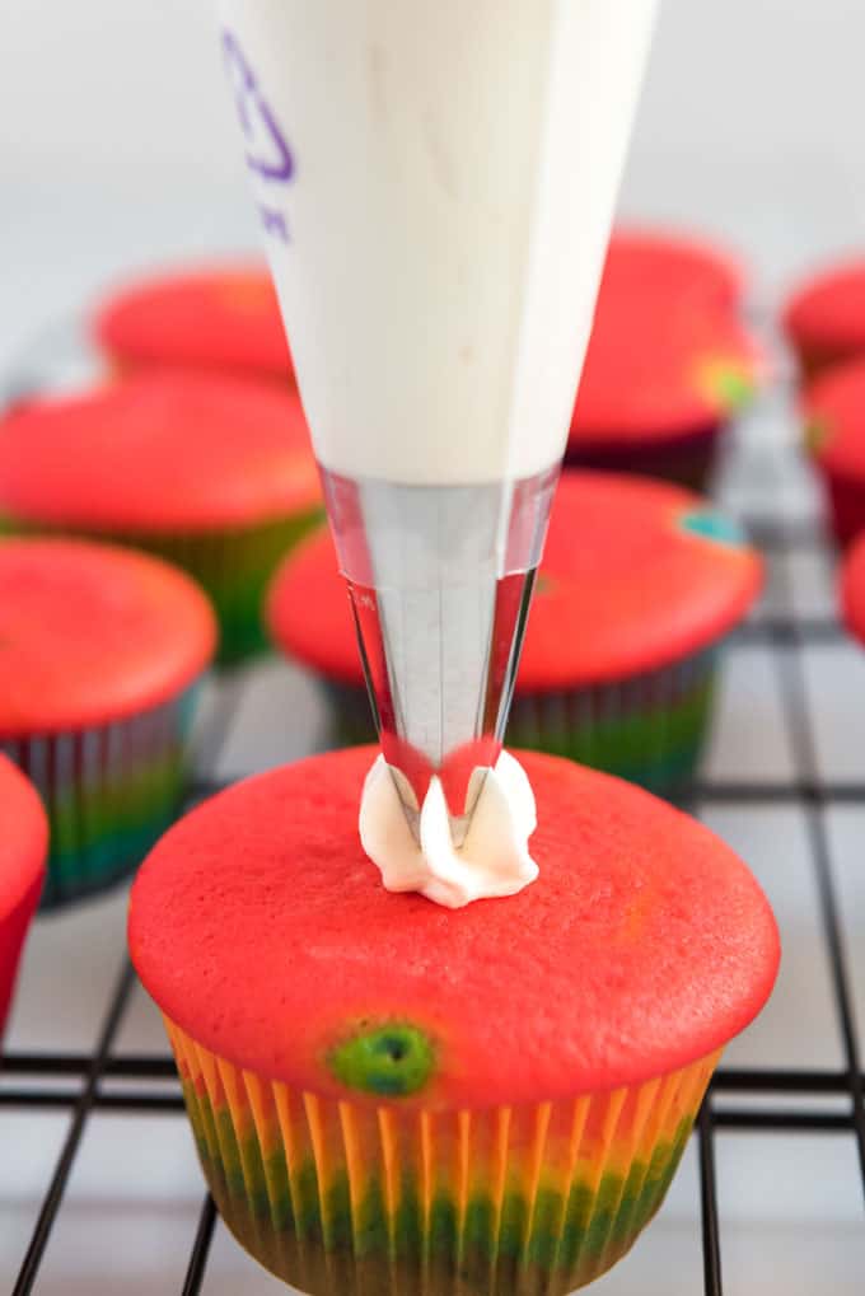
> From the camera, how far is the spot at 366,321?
10.4 in
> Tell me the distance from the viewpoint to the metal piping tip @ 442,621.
11.0 in
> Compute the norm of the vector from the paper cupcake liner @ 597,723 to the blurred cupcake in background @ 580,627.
0.6 in
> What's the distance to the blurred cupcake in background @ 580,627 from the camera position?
15.4 in
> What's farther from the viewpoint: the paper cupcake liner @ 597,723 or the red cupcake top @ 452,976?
the paper cupcake liner
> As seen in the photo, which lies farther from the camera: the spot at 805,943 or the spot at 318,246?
the spot at 805,943
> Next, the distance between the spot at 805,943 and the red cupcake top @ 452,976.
4.2 in
